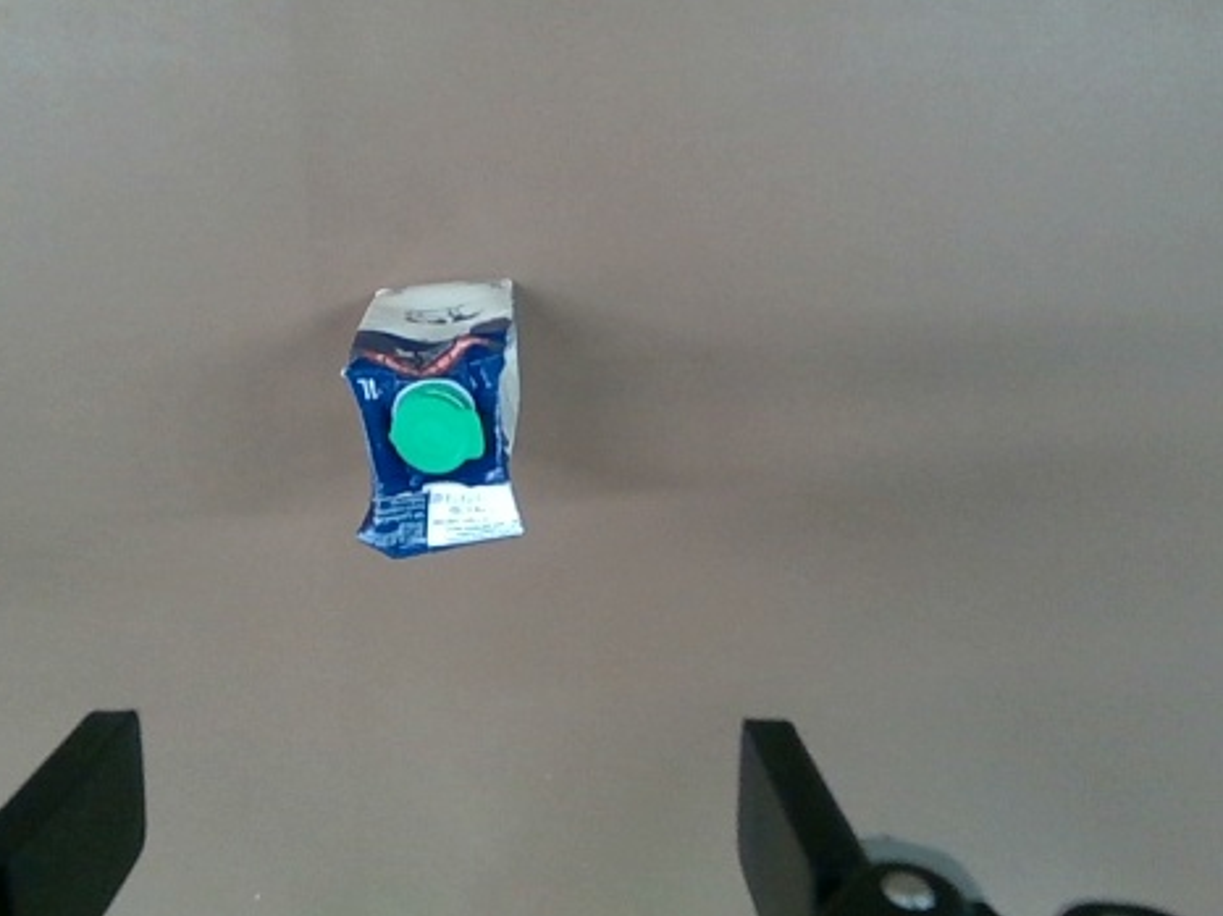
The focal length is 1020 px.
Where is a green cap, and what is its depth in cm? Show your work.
Position in the image: (434, 429)
Edge pixels: (438, 381), (438, 473)
Size in pixels = 473 - 381 = 92 px
Actual size ≈ 3.4 cm
Depth = focal length · actual size / size in pixels = 1020 · 3.4 / 92 = 37.7 cm
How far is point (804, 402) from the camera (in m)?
0.576
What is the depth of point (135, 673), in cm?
60.7
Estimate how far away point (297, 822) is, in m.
0.635
